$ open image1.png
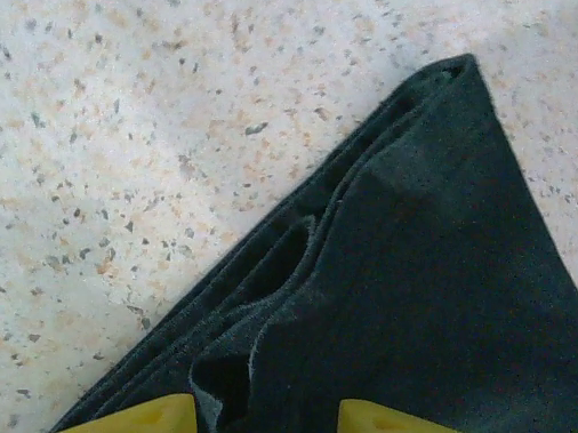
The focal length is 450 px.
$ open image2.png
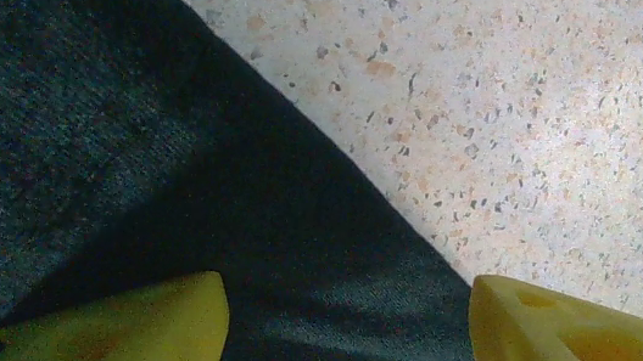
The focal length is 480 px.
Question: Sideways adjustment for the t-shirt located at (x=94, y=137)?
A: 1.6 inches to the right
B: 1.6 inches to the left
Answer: B

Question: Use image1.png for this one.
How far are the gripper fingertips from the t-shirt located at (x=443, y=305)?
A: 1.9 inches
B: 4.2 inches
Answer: B

